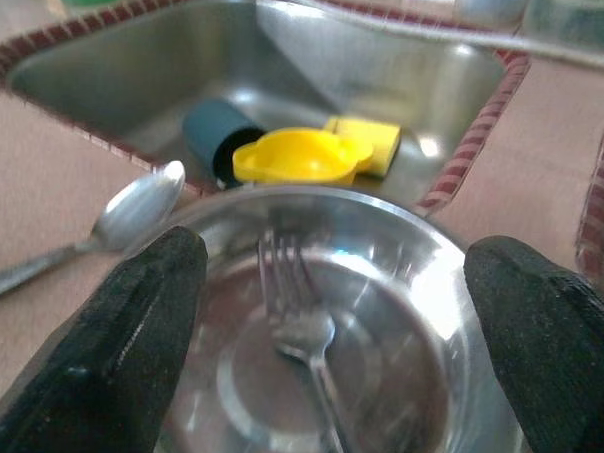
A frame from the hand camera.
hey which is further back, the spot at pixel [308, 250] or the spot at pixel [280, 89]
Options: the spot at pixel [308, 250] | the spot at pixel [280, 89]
the spot at pixel [280, 89]
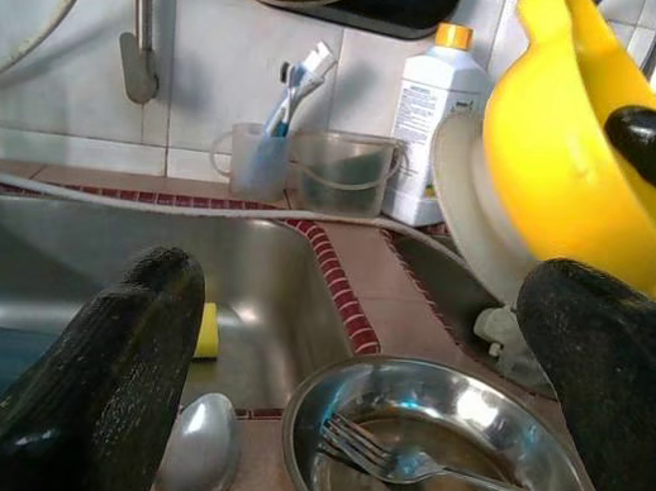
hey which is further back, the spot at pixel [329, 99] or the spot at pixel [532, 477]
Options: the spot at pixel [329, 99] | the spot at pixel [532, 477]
the spot at pixel [329, 99]
